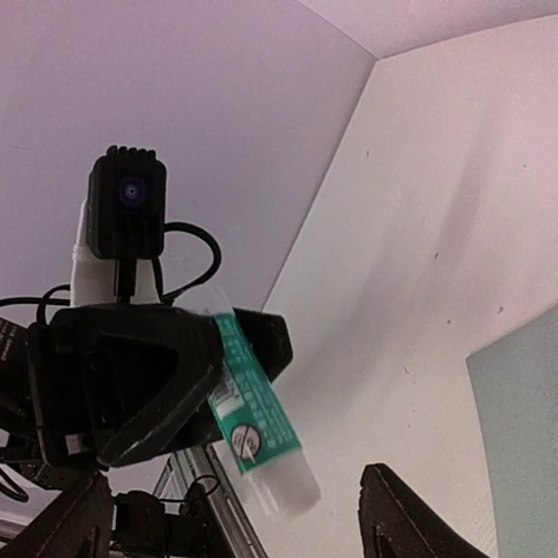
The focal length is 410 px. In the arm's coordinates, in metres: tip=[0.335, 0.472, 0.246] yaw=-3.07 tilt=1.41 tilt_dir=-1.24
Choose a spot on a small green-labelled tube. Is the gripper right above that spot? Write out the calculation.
Small green-labelled tube: at (255, 408)
Going straight down, the gripper lands at: (273, 497)
Offset right in the image ≈ 0.005 m (measured in the arm's xy plane; from this camera angle, the point appears left of the landing spot)
Offset up in the image ≈ 0.024 m
Image right, in the arm's axes = (cos(yaw), sin(yaw)) = (cos(-3.07), sin(-3.07)) = (-0.997, -0.072)
Image up, in the arm's axes = (-sin(yaw), cos(yaw)) = (0.072, -0.997)
Move = offset right · image right + offset up · image up = 0.005 · (-0.997, -0.072) + 0.024 · (0.072, -0.997) = (-0.003, -0.024) m
New position = tip + move = (0.335, 0.472) + (-0.003, -0.024) = (0.332, 0.448) m
Distance to move = √((-0.003)² + (-0.024)²) = 0.024 m
Lined up (within 0.02 m)? 0.024 ≥ 0.02, so no
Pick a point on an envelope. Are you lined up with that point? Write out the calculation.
Envelope: at (536, 414)
Going straight down, the gripper lands at: (273, 497)
Offset right in the image ≈ 0.012 m
Offset up in the image ≈ 0.065 m
Image right, in the arm's axes = (cos(yaw), sin(yaw)) = (cos(-3.07), sin(-3.07)) = (-0.997, -0.072)
Image up, in the arm's axes = (-sin(yaw), cos(yaw)) = (0.072, -0.997)
Move = offset right · image right + offset up · image up = 0.012 · (-0.997, -0.072) + 0.065 · (0.072, -0.997) = (-0.007, -0.066) m
New position = tip + move = (0.335, 0.472) + (-0.007, -0.066) = (0.328, 0.406) m
Distance to move = √((-0.007)² + (-0.066)²) = 0.066 m
Lined up (within 0.02 m)? 0.066 ≥ 0.02, so no
